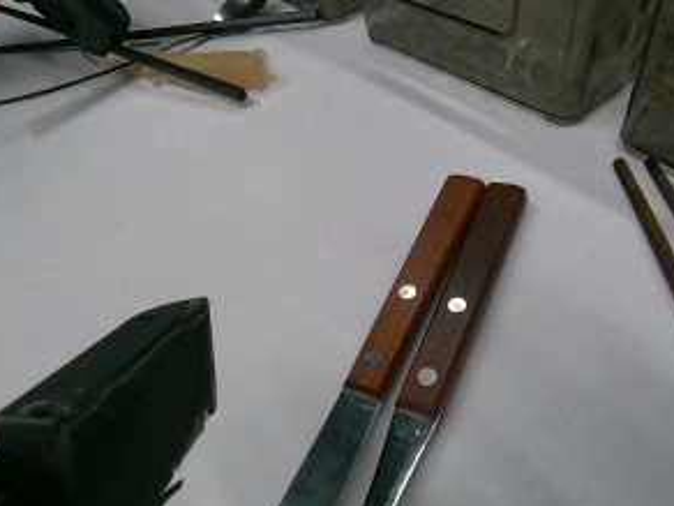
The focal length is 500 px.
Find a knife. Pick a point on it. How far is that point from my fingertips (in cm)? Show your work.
Where the fingertips would meet: pixel (441, 306), depth ≈ 11.2 cm
Knife: pixel (437, 363), depth ≈ 14.7 cm
Forward = object depth - fingertip depth = 14.7 - 11.2 = 3.5 cm
Right of the fingertips ≈ 0.2 cm
Down from the fingertips ≈ 1.9 cm
Total distance = sqrt(forward^2 + right^2 + down^2) = sqrt(3.5^2 + 0.2^2 + 1.9^2) = 4.0 cm
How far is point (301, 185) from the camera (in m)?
0.22
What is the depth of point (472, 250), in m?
0.17
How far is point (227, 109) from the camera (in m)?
0.27
